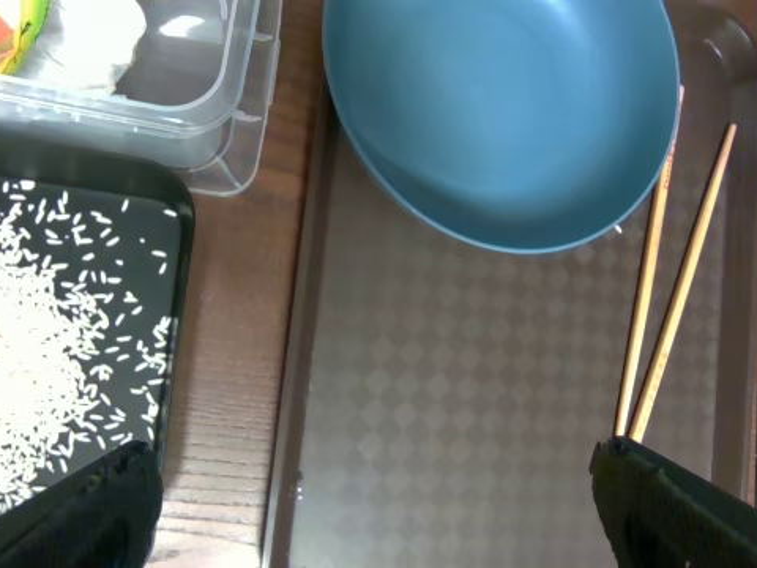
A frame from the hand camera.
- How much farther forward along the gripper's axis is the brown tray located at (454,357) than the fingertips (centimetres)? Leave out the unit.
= 17.6
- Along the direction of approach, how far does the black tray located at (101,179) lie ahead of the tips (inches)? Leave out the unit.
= 6.9
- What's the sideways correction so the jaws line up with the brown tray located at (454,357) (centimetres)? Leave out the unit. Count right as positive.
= 4.7
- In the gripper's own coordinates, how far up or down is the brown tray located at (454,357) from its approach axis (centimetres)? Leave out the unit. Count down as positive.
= 9.5
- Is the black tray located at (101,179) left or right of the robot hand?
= left
